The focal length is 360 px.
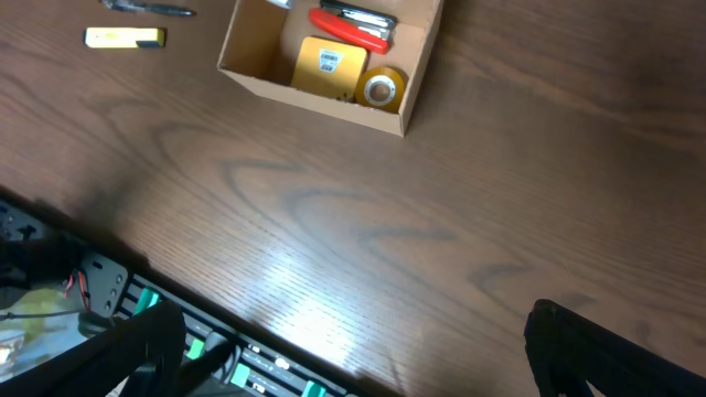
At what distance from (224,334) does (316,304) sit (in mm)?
115

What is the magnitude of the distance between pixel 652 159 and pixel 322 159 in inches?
14.16

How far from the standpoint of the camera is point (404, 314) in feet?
1.359

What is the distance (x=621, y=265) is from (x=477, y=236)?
0.152 metres

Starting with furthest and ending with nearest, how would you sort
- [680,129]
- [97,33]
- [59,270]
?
[97,33] → [59,270] → [680,129]

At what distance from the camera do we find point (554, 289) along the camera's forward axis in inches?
15.33

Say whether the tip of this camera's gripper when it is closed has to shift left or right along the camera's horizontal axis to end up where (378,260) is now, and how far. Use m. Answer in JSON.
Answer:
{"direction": "right", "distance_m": 0.034}

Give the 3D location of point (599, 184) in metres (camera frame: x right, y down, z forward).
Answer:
(0.271, -0.013, 0.385)

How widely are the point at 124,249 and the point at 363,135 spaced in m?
0.352

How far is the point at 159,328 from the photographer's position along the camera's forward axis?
8.5 cm

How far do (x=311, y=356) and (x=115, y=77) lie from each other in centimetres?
45.1

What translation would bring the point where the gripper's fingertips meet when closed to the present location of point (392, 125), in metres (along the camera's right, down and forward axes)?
(0.043, -0.108, 0.269)

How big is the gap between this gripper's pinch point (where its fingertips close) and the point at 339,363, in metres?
0.369

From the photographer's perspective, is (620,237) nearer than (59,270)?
Yes

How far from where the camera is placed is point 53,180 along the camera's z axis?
495 mm

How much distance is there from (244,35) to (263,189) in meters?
0.175

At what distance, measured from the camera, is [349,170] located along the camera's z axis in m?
0.429

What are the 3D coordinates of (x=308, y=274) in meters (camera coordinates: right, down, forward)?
(-0.050, 0.093, 0.434)

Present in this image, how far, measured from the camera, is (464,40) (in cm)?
41.1

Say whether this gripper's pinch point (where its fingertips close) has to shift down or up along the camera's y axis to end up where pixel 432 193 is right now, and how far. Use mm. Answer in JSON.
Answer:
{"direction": "up", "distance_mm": 39}

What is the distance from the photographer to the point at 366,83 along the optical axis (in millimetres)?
411

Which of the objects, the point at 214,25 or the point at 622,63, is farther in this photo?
the point at 214,25

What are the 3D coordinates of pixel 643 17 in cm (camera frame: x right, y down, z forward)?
(31.7, -19.4, 38.2)

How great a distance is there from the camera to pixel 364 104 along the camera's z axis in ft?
1.366

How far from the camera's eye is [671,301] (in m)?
0.371

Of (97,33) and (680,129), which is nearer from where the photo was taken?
(680,129)

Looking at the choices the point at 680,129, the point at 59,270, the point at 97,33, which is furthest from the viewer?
the point at 97,33
